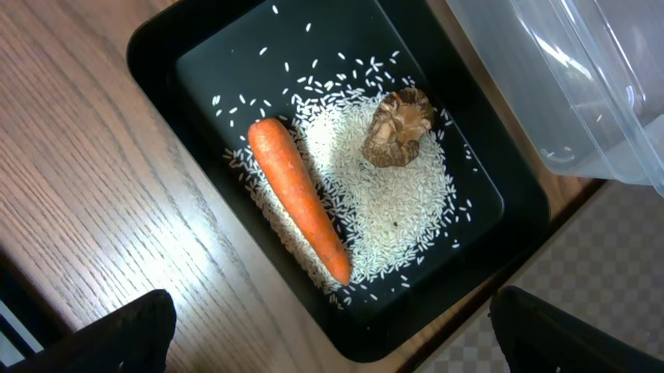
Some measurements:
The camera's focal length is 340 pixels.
Question: The black tray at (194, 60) vs the carrot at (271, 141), closer to tool tip?
Answer: the carrot

